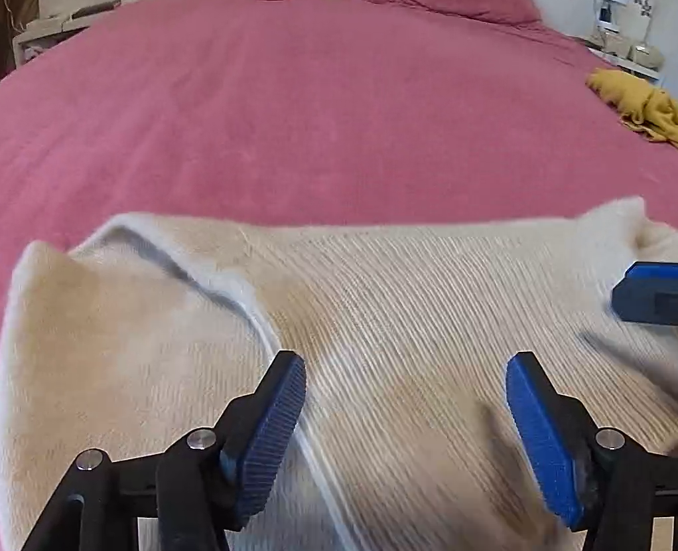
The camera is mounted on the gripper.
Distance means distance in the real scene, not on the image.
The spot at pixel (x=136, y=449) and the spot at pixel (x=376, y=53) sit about 23 inches from each other.
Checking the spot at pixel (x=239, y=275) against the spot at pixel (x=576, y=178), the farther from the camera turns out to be the spot at pixel (x=576, y=178).
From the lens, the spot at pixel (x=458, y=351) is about 6 inches away.
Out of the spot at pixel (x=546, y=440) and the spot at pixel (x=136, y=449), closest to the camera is the spot at pixel (x=546, y=440).
